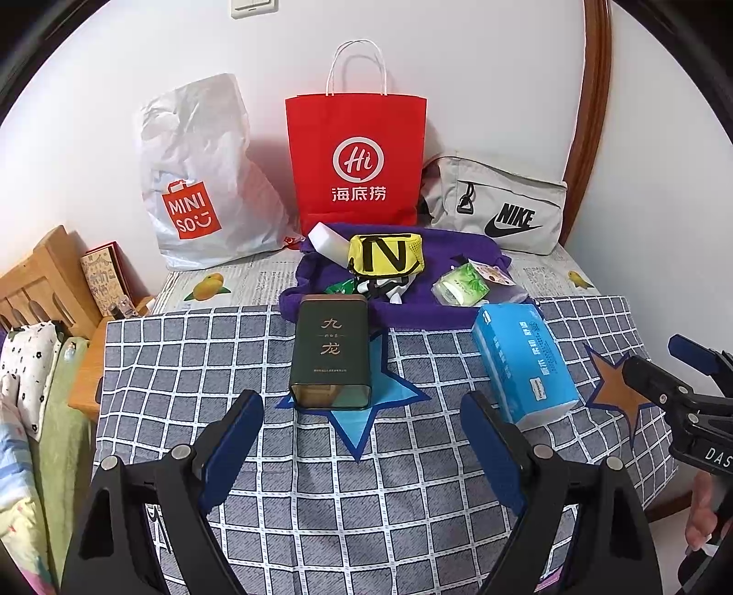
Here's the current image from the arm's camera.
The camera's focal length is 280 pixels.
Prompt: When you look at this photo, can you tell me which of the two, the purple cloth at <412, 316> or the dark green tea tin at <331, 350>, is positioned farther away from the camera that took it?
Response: Between the purple cloth at <412, 316> and the dark green tea tin at <331, 350>, the greater distance from the camera belongs to the purple cloth.

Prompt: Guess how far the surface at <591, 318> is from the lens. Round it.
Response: The surface at <591, 318> appears at a camera distance of 39 centimetres.

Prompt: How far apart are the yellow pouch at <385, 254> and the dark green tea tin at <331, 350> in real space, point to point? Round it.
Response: The Euclidean distance from the yellow pouch at <385, 254> to the dark green tea tin at <331, 350> measures 18 centimetres.

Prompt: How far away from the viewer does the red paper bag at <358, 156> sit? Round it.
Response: As far as I can tell, the red paper bag at <358, 156> is 42 centimetres from the camera.

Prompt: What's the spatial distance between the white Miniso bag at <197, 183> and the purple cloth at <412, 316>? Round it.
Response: The distance separating the white Miniso bag at <197, 183> and the purple cloth at <412, 316> is roughly 36 centimetres.

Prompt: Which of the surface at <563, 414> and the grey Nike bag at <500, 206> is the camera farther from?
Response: From the camera's viewpoint, the farther of the surface at <563, 414> and the grey Nike bag at <500, 206> is the grey Nike bag at <500, 206>.

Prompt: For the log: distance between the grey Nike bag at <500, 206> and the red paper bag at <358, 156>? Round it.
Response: Straight-line distance, the grey Nike bag at <500, 206> to the red paper bag at <358, 156>: 29 centimetres.

